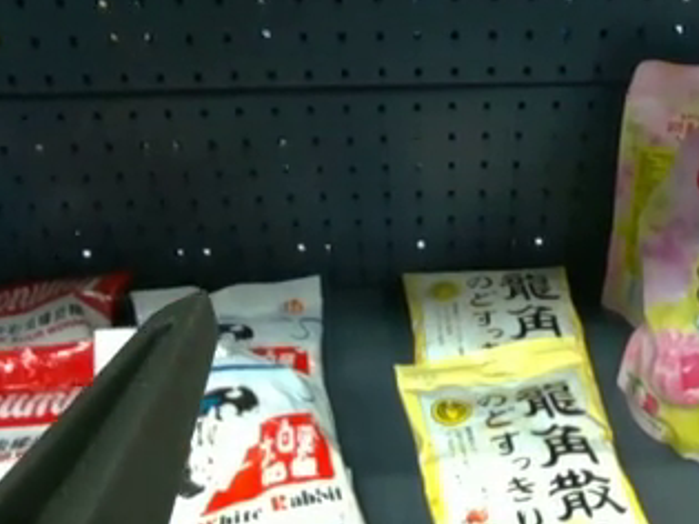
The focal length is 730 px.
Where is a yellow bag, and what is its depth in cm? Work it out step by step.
Pixel: (540, 520)
Opposite edges: (428, 500), (614, 459)
Size in pixels = sqrt((614 - 428)**2 + (500 - 459)**2) = 190 px
True size ~ 10.2 cm
Depth = focal length * true size / size in pixels = 730 * 10.2 / 190 = 39.2 cm
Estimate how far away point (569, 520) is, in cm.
36.8
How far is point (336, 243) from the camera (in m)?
0.49
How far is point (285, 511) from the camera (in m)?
0.35
